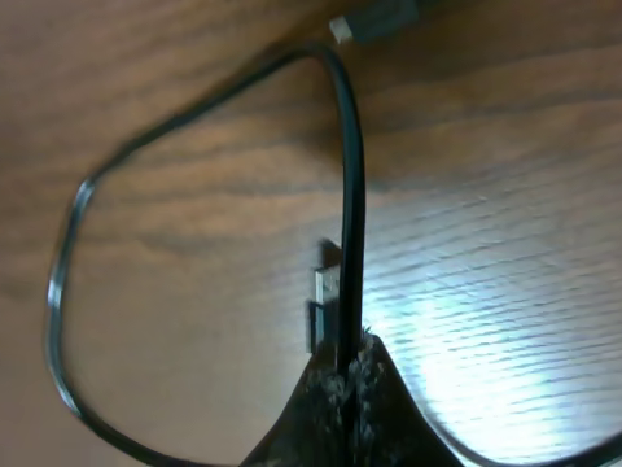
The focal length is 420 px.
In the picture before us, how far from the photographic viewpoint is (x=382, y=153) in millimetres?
143

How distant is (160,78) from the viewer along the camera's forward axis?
0.16m

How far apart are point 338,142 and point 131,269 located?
10.3cm

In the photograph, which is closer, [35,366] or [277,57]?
[277,57]

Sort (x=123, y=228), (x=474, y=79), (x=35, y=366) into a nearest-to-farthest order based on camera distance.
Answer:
1. (x=474, y=79)
2. (x=123, y=228)
3. (x=35, y=366)

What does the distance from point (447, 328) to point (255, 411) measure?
9.2 centimetres

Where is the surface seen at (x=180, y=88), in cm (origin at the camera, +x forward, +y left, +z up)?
(15.5, 4.7, 5.2)

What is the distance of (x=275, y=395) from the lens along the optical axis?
18.1 cm

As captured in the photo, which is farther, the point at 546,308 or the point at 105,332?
the point at 105,332

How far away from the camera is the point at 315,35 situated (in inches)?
5.45

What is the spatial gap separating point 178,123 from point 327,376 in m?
0.12

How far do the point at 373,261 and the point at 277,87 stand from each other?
0.07 m

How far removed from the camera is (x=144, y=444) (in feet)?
0.68

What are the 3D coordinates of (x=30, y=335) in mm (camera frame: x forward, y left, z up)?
(206, 131, -48)

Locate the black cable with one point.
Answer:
(350, 221)

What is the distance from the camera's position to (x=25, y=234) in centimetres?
19.0

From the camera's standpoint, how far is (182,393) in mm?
193

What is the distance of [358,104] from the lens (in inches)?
5.54
